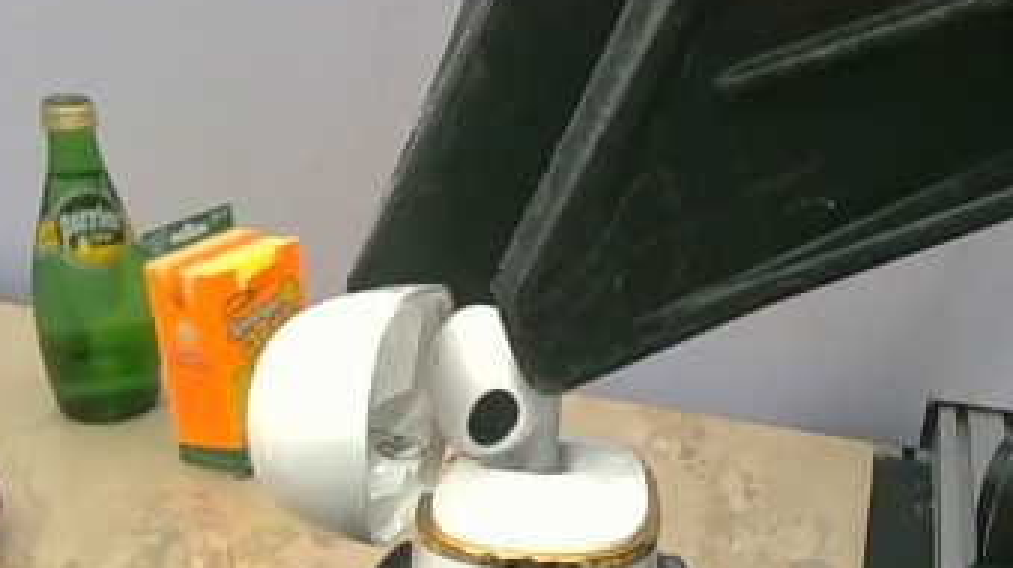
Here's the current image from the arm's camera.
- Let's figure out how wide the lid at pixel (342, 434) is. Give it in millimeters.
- 19 mm wide.
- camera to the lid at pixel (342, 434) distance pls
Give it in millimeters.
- 115 mm, roughly.
